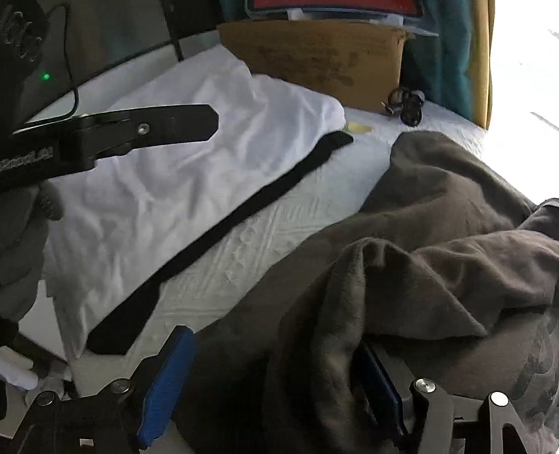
pixel [439, 97] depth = 369 millimeters
less depth (pixel [199, 48] vs pixel [433, 310]) = Pixel [433, 310]
measured distance pixel [433, 310] to pixel [102, 242] = 216 millimeters
